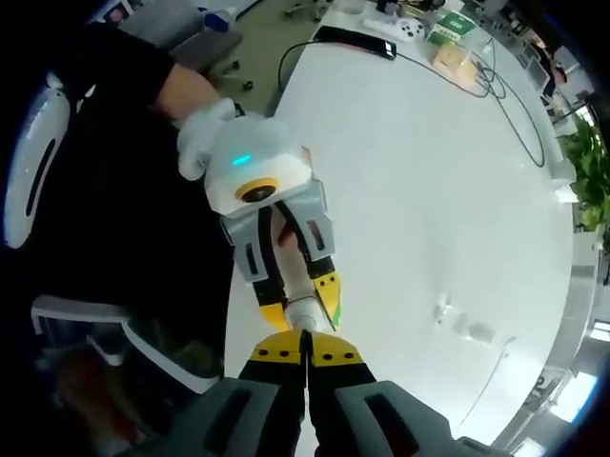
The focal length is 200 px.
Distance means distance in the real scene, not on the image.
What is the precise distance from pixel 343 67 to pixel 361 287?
357 mm

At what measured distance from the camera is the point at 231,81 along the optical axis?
1.04 m

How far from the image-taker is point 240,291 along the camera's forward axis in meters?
0.23

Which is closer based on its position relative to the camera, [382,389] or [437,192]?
[382,389]

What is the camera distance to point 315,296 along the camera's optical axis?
0.538ft

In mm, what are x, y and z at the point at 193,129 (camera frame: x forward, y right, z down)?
(97, -76, -66)

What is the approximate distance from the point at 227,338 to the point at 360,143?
322mm

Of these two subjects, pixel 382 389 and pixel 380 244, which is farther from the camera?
pixel 380 244

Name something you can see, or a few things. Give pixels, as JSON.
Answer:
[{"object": "plant", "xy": [591, 181]}]

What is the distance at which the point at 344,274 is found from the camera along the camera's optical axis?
9.54 inches

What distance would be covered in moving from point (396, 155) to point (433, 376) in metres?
0.37

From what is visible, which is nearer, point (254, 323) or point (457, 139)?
point (254, 323)

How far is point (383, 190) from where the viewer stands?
0.25 metres

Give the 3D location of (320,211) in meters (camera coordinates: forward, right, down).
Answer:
(0.165, 0.005, -0.019)

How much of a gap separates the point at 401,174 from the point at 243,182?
22.5 centimetres

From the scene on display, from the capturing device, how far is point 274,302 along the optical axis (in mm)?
160

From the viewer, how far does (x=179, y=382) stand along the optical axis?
0.862 ft

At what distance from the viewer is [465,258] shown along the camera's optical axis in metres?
0.25
